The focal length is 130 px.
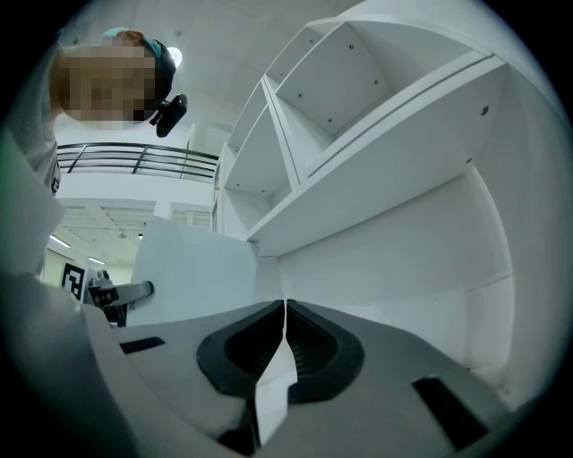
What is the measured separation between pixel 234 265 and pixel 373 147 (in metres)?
0.293

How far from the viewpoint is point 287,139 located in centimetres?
20.0

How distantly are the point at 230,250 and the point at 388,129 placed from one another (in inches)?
12.00

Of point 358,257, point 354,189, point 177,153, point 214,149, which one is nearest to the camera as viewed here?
point 354,189

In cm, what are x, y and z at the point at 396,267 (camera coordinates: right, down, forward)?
(25.7, 8.8, 26.0)

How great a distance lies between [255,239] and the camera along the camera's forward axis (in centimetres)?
31.7

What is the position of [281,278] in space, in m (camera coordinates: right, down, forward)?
(-0.021, 0.209, 0.568)

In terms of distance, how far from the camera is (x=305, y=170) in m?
0.165

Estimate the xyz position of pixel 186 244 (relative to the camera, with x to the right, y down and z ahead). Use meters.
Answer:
(-0.188, 0.027, 0.222)

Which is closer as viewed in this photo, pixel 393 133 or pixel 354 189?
pixel 393 133

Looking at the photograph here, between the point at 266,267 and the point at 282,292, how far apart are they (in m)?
0.128

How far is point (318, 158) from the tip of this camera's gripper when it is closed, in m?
0.152

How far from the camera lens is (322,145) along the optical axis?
0.271 meters

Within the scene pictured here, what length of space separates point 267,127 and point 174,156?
2.899m

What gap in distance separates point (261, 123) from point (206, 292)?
45.3cm

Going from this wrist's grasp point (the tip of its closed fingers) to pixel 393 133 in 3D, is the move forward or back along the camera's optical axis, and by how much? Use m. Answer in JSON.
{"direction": "back", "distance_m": 0.019}

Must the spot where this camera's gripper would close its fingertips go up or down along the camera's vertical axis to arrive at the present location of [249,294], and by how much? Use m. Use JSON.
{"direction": "down", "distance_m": 0.084}

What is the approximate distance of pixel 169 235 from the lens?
0.208 meters

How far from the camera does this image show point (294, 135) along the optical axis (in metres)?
0.195

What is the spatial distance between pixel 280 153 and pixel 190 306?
51.6 cm

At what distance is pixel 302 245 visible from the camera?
1.583ft

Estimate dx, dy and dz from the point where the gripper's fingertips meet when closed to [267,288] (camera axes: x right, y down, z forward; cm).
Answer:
(-6.9, 17.8, 40.6)

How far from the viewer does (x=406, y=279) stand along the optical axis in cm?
23.7

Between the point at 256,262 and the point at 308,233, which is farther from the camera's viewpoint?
the point at 308,233

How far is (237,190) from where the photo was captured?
59.5cm

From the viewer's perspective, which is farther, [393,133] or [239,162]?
[239,162]

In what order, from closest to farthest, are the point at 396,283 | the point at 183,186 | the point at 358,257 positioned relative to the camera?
the point at 396,283 < the point at 358,257 < the point at 183,186
